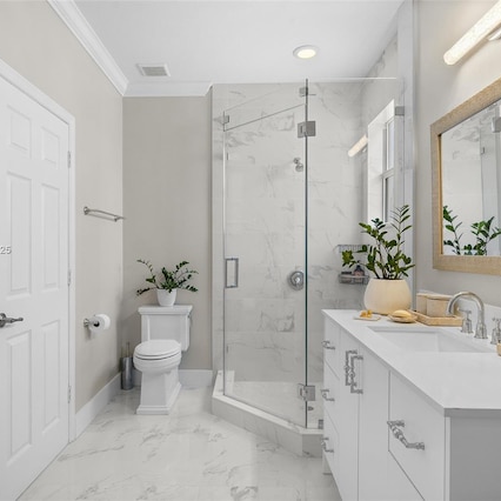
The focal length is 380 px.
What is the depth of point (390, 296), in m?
1.776
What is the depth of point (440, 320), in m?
1.535
